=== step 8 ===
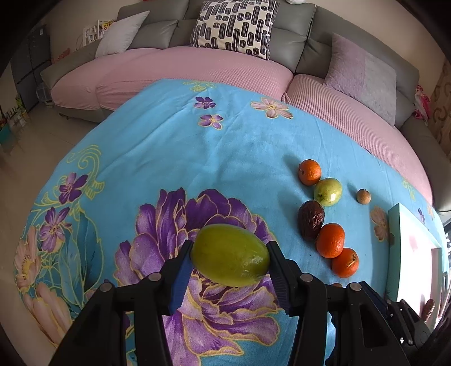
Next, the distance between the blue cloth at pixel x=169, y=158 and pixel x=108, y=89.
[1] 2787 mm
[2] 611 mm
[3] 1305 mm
2

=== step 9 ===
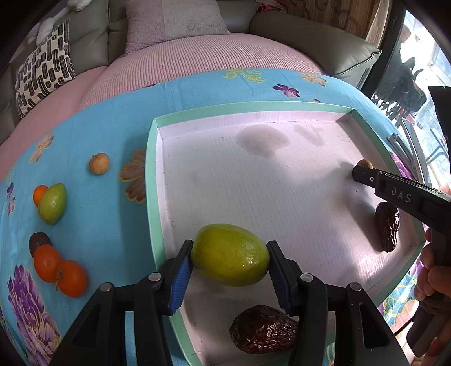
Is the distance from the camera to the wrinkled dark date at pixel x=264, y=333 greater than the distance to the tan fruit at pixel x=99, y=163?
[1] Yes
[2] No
2

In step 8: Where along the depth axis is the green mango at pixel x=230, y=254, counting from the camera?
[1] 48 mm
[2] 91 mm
2

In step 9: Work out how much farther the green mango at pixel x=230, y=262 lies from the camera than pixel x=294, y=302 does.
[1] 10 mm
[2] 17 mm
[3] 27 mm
3

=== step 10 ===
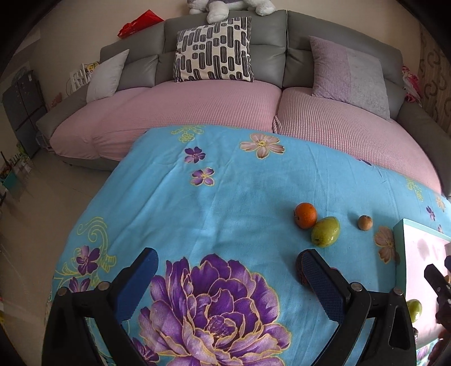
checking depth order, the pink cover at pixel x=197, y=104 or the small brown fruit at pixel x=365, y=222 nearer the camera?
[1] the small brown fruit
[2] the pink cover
1

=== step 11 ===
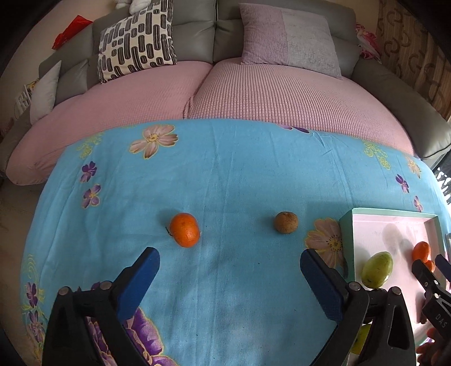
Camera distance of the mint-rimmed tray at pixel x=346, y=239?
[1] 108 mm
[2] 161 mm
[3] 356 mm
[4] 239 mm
2

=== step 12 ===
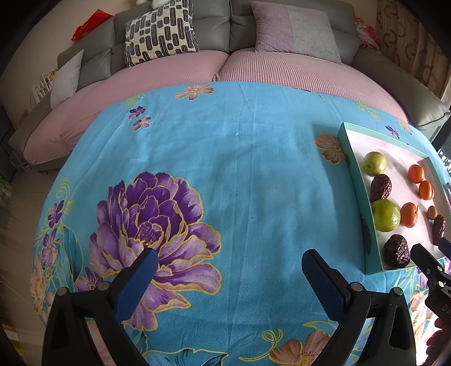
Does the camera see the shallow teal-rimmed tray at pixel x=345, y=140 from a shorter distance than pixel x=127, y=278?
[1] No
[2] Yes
1

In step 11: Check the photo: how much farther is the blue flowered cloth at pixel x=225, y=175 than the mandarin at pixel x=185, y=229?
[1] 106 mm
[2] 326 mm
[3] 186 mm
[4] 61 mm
4

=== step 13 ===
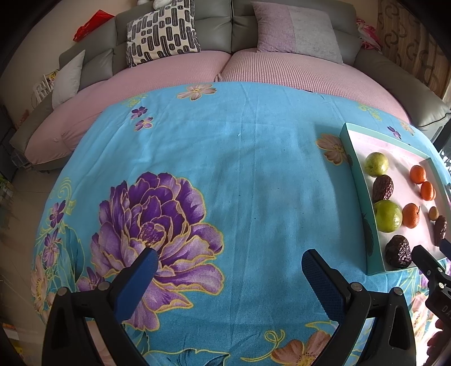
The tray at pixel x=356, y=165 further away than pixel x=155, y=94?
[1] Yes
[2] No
2

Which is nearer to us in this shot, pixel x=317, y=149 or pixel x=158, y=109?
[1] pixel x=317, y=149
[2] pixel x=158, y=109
1

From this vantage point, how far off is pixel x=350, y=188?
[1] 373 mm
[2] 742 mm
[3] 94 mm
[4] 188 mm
4

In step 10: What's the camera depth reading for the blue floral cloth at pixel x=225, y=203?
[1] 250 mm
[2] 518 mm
1

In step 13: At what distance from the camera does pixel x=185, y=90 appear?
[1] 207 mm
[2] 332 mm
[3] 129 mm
2

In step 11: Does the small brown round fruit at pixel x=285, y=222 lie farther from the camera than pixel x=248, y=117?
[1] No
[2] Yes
1

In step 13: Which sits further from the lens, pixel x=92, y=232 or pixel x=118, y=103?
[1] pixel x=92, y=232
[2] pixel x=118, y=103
2

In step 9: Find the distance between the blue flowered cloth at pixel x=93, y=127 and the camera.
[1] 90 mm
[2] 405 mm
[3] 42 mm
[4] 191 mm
4

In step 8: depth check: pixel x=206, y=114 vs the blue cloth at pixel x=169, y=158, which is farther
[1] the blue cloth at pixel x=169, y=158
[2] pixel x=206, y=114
2

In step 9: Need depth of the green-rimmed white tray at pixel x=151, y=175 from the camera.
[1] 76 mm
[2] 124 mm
2

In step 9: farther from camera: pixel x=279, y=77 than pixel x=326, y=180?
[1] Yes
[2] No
1

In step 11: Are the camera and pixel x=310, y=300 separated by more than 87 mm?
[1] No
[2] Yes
2

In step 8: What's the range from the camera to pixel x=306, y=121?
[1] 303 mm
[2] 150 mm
1

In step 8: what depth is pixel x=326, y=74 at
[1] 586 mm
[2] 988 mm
1

